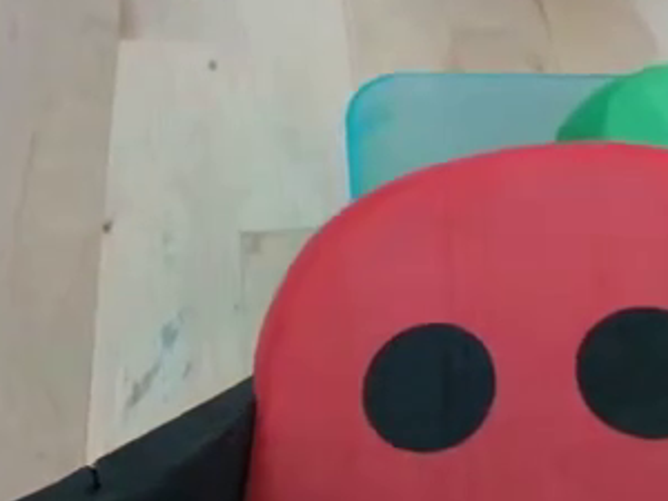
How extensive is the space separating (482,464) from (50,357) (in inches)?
8.63

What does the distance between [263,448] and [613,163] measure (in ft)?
0.192

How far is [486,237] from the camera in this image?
0.095 m

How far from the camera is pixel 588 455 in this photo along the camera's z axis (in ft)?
0.249

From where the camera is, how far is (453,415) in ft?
0.272

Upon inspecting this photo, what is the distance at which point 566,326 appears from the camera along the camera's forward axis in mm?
85

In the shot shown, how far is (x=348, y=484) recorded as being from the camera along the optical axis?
82 mm

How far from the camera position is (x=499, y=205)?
0.096 meters

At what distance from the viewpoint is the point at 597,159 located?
0.095 metres

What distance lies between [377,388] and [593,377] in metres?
0.026

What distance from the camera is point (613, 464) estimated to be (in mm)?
75

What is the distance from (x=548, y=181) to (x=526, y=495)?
0.042 metres

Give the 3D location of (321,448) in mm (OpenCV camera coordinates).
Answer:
(-1, 23, 85)

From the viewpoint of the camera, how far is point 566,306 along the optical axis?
0.087 metres

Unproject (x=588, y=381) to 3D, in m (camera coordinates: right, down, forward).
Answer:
(0.029, 0.015, 0.080)

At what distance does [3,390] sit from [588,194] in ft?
0.748

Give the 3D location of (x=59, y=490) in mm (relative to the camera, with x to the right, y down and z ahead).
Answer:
(-26, 23, 76)
